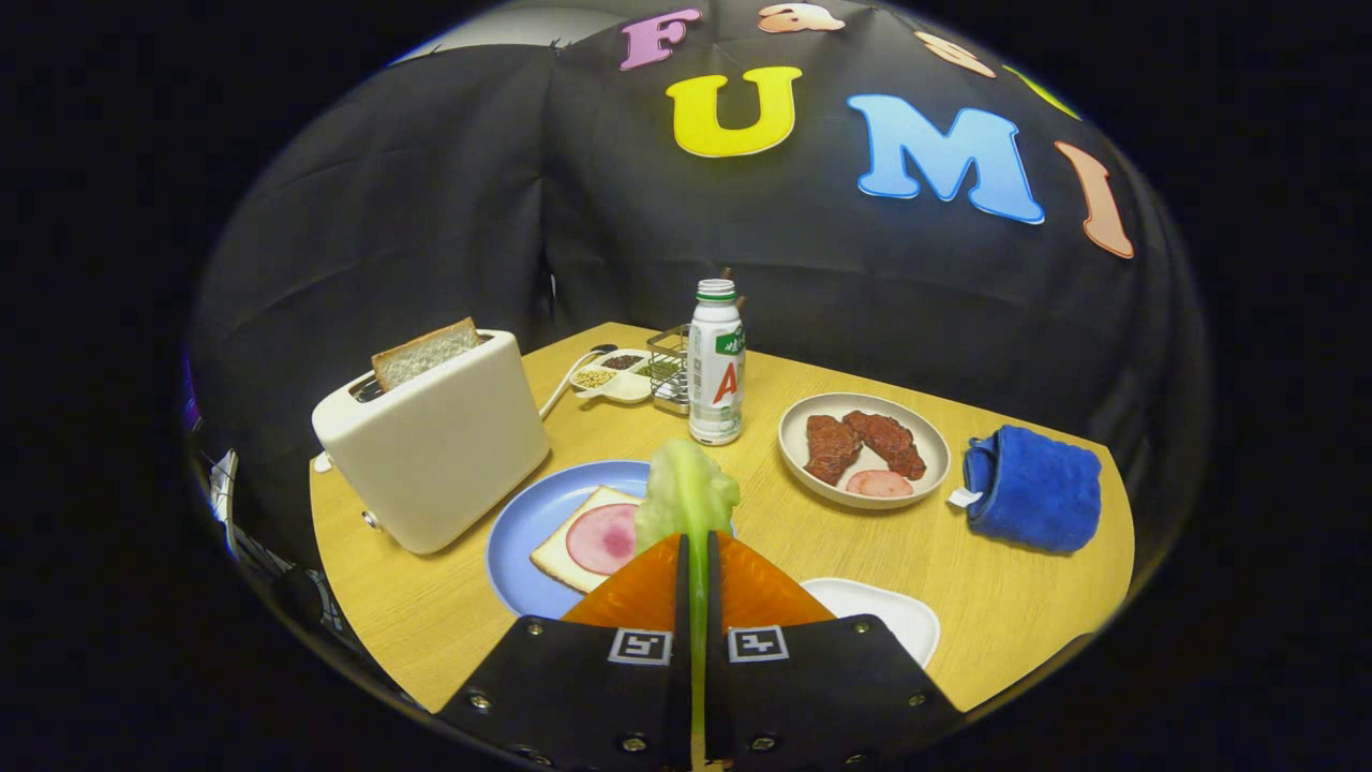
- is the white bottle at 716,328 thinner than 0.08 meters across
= Yes.
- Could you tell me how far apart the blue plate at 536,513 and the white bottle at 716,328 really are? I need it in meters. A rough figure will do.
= 0.27
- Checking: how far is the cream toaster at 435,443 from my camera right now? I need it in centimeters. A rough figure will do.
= 23
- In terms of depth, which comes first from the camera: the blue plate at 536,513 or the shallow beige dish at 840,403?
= blue plate
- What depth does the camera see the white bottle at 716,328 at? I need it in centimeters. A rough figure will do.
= 35
